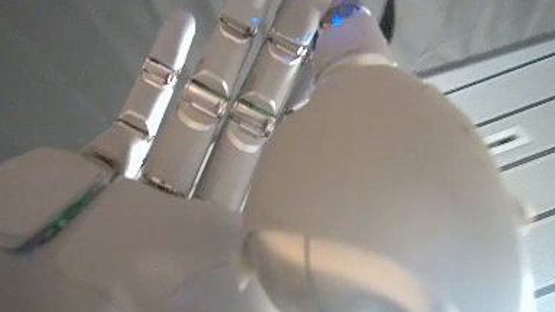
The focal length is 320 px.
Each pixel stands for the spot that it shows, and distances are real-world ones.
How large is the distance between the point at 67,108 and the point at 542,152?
6.601 feet

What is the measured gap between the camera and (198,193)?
4.41 inches

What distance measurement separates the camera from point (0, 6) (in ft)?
1.336

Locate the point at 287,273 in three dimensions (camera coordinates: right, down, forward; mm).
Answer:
(1, 17, 53)

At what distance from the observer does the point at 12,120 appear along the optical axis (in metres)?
0.568

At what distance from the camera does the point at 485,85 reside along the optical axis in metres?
1.813

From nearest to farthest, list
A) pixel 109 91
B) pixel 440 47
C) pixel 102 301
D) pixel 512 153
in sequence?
pixel 102 301 → pixel 109 91 → pixel 440 47 → pixel 512 153

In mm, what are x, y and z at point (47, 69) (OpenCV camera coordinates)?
(-403, -139, 508)

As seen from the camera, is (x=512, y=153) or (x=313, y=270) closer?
(x=313, y=270)

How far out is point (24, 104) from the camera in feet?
1.795

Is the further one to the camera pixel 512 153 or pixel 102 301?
pixel 512 153

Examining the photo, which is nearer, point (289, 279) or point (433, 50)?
point (289, 279)

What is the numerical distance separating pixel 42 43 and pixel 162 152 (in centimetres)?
52.6

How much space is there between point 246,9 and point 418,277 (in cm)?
9.0

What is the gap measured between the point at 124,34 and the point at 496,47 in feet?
2.749

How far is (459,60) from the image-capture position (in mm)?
829

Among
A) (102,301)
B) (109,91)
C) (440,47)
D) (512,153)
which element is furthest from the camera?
(512,153)

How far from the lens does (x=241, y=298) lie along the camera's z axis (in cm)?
5.5

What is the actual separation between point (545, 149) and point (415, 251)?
208.3 centimetres

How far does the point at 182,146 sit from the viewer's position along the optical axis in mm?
108

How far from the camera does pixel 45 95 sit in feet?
1.804

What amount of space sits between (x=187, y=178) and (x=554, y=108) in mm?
2128

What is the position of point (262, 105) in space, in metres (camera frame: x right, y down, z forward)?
(-0.006, -0.017, 0.116)
